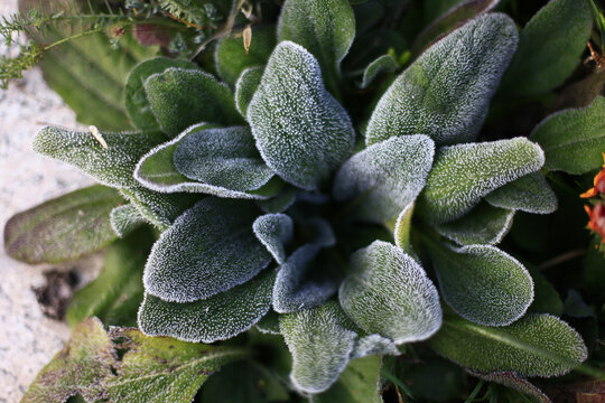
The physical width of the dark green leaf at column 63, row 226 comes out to 3.4 centimetres.
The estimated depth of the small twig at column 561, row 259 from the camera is 38.2 centimetres.
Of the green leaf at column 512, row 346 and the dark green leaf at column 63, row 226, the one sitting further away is the dark green leaf.
